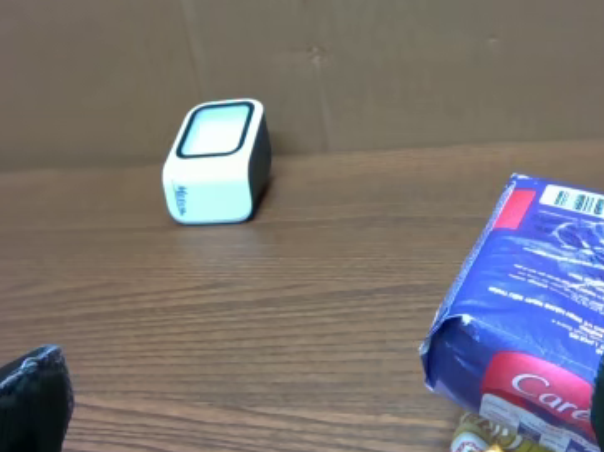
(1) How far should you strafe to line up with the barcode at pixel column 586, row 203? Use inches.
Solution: Right by 5.0 inches
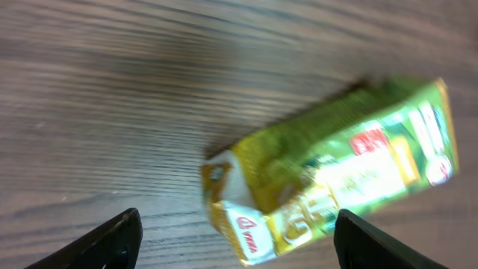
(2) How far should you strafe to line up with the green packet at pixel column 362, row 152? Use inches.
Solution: Right by 2.6 inches
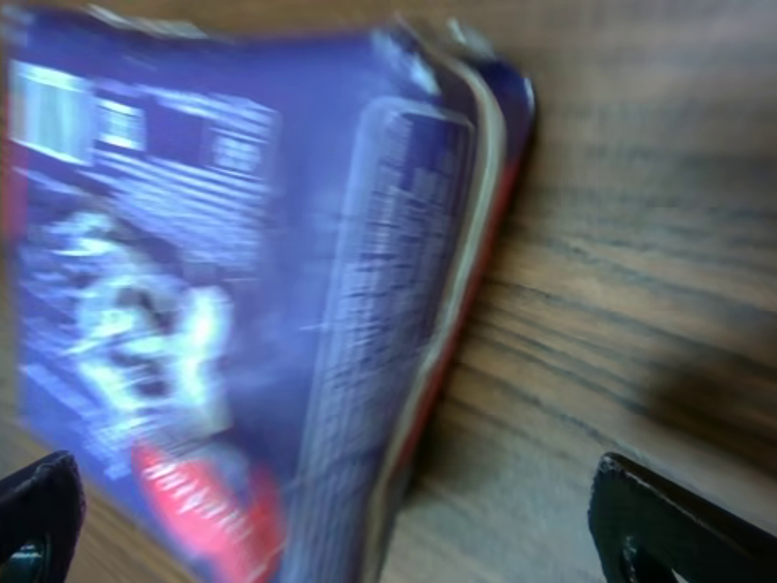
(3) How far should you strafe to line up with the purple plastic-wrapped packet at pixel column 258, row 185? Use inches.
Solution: Left by 0.5 inches
